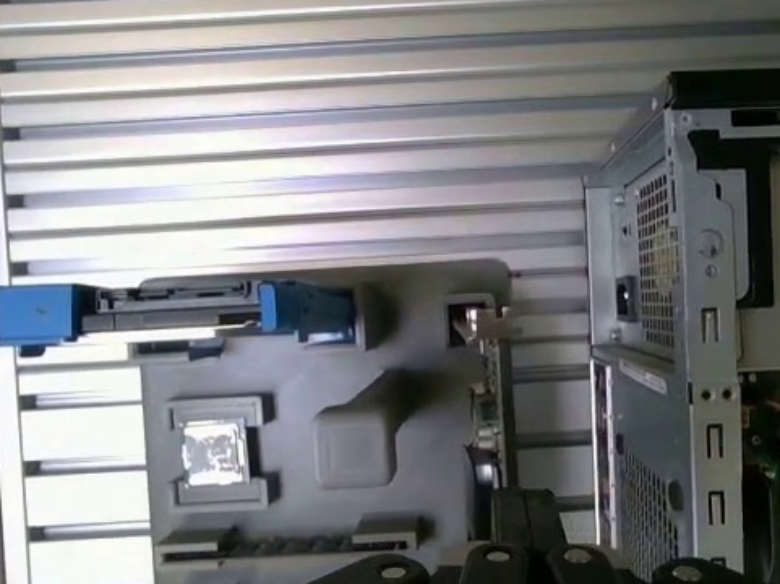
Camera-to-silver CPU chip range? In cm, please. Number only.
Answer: 36.1
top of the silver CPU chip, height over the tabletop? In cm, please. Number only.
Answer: 1.8
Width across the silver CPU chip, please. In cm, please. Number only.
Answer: 3.7
